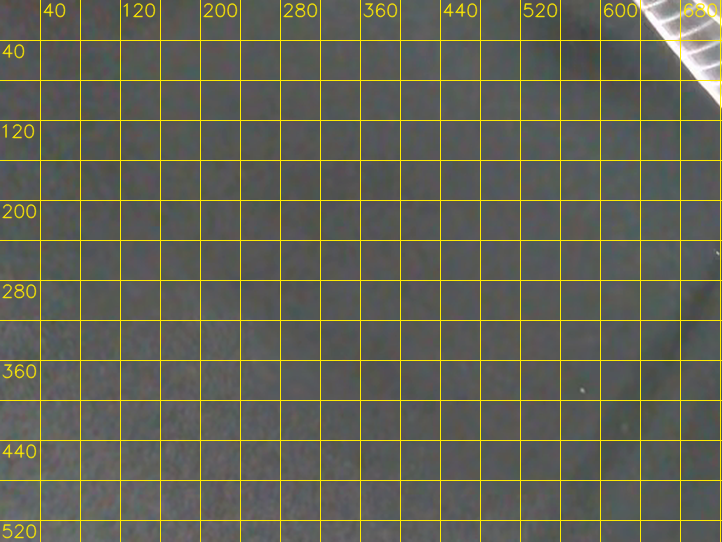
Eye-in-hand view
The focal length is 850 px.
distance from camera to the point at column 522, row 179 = 260 mm.
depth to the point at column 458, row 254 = 257 mm.
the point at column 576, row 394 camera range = 261 mm.
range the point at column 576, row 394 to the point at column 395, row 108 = 103 mm.
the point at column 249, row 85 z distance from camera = 248 mm.
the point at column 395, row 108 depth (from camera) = 255 mm.
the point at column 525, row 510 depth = 258 mm.
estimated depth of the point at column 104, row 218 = 241 mm.
